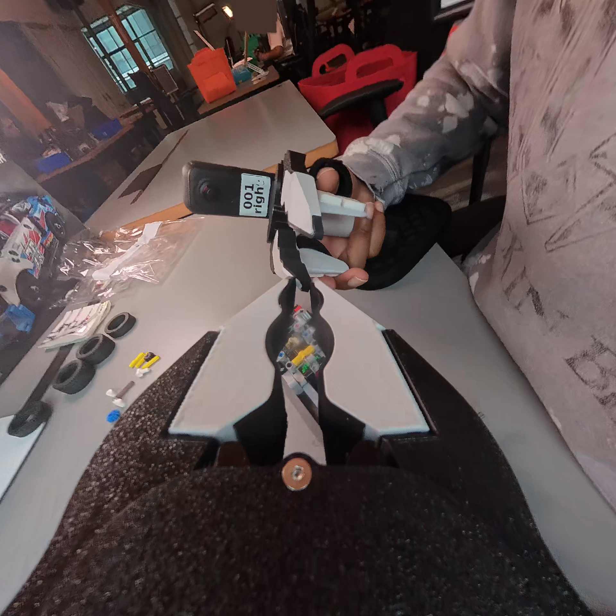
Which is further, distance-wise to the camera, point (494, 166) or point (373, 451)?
point (494, 166)

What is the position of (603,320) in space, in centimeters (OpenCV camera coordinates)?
(14.8, 0.6, 12.9)

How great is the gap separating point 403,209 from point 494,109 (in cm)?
13.2

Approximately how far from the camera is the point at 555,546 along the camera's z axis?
14.7cm

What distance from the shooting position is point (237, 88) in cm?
228.5

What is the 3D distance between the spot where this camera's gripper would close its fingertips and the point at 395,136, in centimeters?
25.0

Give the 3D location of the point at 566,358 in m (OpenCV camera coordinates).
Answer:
(0.152, 0.030, 0.152)

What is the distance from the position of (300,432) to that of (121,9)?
25.667ft

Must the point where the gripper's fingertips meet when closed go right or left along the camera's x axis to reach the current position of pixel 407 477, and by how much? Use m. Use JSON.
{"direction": "right", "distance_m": 0.020}

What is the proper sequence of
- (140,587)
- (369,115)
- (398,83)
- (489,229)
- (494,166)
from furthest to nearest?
(494,166), (369,115), (398,83), (489,229), (140,587)

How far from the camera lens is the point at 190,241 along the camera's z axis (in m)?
0.549

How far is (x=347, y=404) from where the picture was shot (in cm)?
7.0

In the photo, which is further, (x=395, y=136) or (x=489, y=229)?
(x=489, y=229)

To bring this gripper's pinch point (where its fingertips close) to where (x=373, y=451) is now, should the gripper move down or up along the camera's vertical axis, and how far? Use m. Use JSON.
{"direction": "down", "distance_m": 0.047}

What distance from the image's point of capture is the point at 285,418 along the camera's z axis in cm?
23.0

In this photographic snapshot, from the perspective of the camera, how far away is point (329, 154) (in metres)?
0.594

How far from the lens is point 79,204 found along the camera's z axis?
2.552 m

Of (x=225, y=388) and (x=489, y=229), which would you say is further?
(x=489, y=229)

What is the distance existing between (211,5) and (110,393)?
493.1 centimetres

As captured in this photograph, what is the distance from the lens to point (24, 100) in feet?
9.149

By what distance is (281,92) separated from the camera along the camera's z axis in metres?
1.180

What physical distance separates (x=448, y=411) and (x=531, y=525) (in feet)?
0.080

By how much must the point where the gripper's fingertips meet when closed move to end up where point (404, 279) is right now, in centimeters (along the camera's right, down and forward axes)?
(11.4, -1.9, 15.4)

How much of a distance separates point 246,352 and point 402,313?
227mm

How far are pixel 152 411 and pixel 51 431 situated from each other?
0.398m

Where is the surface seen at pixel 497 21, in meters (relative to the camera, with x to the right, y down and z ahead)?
(0.167, -0.252, 0.227)

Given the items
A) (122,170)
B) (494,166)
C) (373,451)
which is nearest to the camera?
(373,451)
